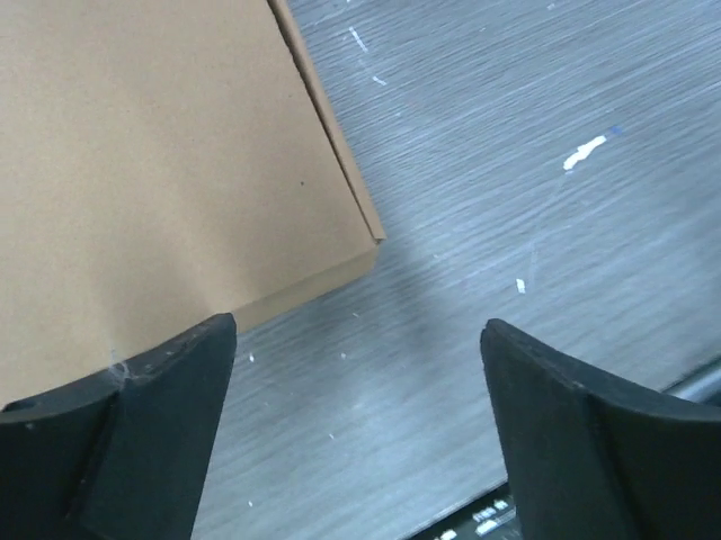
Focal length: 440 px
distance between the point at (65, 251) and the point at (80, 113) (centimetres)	5.5
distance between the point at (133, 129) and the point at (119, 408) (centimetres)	13.4
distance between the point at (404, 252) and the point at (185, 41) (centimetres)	14.7
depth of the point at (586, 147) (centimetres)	26.7
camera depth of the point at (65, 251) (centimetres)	17.1
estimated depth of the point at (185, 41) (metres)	0.179
